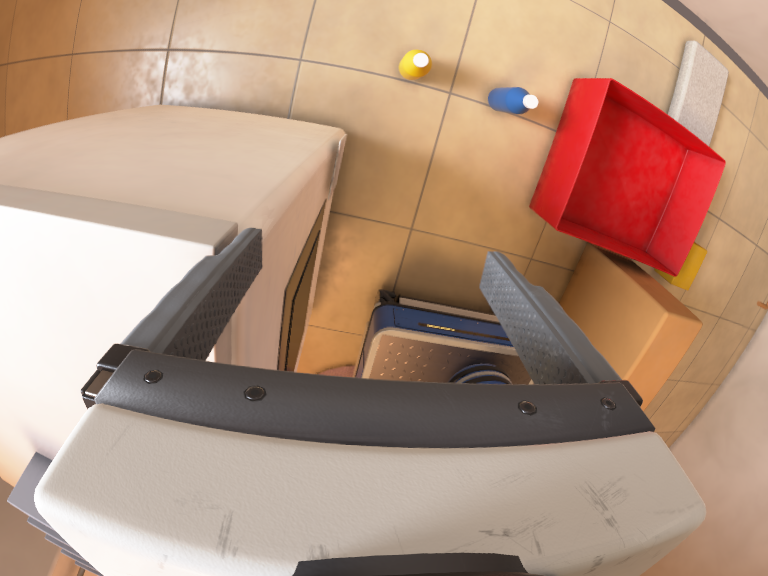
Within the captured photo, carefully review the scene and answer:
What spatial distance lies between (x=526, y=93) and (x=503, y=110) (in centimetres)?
10.8

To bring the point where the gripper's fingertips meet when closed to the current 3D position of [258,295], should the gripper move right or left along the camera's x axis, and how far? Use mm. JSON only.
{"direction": "left", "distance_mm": 92}

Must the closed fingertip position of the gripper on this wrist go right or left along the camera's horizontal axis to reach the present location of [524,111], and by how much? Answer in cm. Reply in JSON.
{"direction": "right", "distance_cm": 34.2}

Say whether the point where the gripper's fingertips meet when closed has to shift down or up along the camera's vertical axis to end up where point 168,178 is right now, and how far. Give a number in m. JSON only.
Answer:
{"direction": "up", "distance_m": 0.084}

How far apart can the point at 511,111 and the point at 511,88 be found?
2.30 inches

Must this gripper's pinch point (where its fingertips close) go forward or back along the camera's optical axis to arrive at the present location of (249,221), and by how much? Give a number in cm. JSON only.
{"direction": "forward", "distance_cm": 4.1}

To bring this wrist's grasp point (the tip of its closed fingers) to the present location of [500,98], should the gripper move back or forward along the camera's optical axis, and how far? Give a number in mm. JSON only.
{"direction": "forward", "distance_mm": 603}

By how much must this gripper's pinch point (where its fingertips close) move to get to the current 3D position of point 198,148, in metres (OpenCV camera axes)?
(-0.236, -0.164, 0.207)

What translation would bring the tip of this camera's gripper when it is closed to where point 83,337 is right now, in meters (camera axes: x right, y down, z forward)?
(-0.218, 0.054, 0.002)

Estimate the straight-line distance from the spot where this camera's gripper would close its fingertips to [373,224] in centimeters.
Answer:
90.5

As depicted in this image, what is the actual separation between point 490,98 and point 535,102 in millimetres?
213

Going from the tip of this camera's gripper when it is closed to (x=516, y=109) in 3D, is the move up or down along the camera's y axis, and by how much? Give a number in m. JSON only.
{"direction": "up", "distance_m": 0.408}

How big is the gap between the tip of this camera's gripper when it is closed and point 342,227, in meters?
0.913

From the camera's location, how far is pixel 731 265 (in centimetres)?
118.5

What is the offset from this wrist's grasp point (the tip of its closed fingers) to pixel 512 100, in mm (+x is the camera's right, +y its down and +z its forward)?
(308, -425, 550)

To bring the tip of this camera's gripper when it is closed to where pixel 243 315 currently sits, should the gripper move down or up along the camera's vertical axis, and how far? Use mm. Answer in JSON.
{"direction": "down", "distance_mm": 36}

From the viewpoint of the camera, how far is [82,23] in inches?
27.29

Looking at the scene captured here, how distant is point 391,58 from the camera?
0.860m

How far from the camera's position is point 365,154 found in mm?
992

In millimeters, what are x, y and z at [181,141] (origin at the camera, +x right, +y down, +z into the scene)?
(-285, -206, 438)
